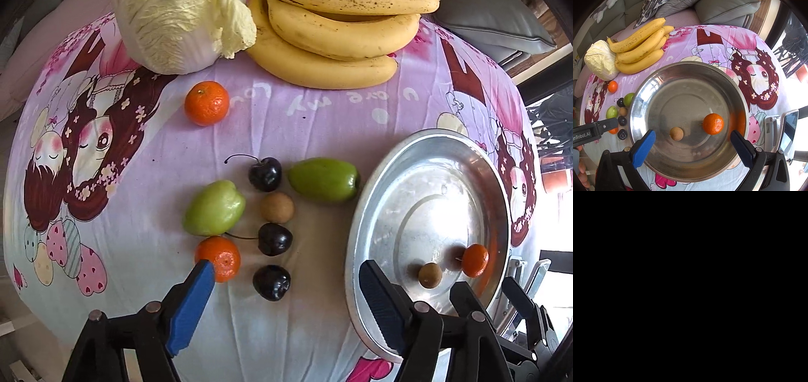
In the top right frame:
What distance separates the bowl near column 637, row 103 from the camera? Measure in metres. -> About 0.173 m.
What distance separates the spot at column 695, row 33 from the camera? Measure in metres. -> About 0.250 m.
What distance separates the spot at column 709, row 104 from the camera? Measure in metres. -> About 0.183 m.
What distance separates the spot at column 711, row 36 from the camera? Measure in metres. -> About 0.237 m.
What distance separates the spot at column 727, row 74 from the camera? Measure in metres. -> About 0.189 m.
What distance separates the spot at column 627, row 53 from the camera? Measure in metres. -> About 0.177 m.
